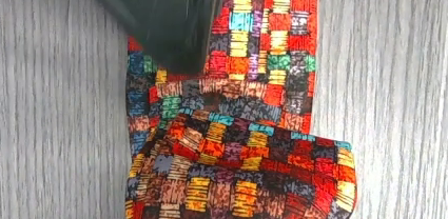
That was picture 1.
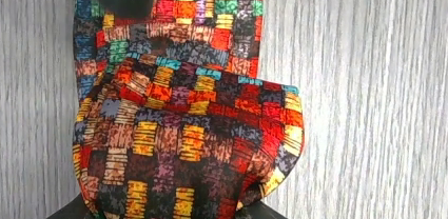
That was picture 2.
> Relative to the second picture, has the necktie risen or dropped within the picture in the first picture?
Dropped
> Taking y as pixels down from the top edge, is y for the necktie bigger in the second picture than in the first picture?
No
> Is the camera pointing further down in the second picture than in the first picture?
Yes
